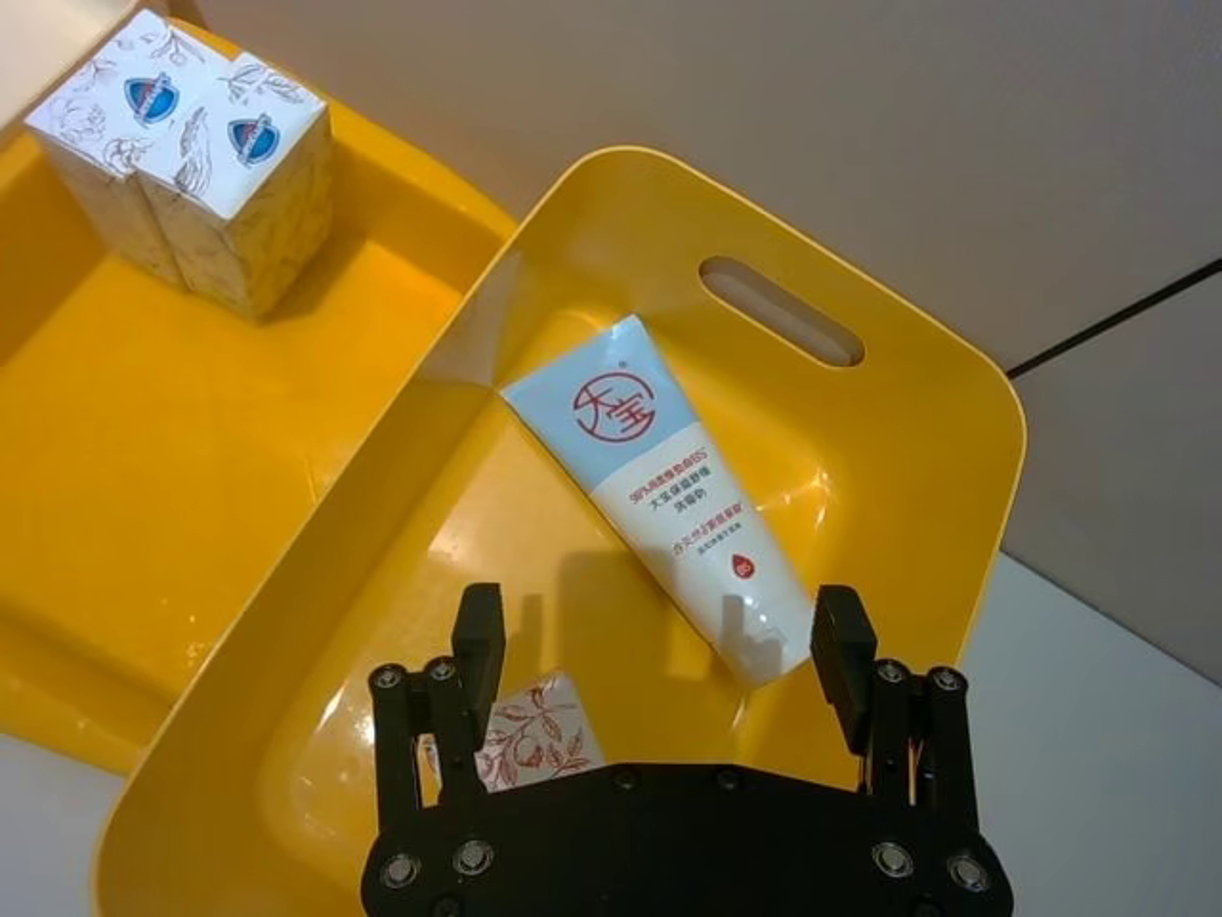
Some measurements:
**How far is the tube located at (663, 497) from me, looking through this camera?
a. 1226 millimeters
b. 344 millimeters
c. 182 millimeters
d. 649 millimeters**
b. 344 millimeters

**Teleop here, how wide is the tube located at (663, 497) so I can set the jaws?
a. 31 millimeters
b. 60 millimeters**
b. 60 millimeters

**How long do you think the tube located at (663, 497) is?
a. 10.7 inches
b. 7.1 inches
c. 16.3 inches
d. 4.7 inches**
b. 7.1 inches

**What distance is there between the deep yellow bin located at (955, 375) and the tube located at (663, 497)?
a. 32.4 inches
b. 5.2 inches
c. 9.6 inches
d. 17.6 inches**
b. 5.2 inches

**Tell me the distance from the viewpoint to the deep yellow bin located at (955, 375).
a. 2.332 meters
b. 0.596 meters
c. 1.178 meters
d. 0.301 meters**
d. 0.301 meters

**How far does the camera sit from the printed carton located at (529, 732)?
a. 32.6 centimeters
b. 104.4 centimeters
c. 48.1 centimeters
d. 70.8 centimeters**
a. 32.6 centimeters

